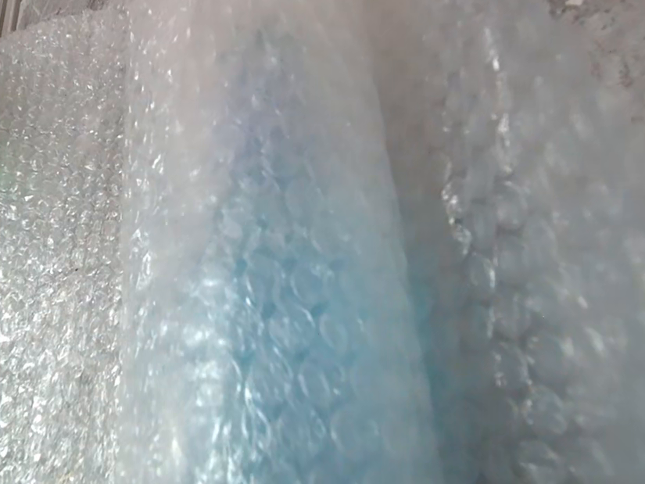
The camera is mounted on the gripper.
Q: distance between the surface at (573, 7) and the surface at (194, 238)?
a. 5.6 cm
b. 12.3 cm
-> b
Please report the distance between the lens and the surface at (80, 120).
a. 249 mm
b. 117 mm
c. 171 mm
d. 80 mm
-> a
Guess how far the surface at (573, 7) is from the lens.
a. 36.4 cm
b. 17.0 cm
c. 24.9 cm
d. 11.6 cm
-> b
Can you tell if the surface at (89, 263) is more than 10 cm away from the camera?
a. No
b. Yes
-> b
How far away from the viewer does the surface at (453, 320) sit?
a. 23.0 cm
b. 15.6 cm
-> b
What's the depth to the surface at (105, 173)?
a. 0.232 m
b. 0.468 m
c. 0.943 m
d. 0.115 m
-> a
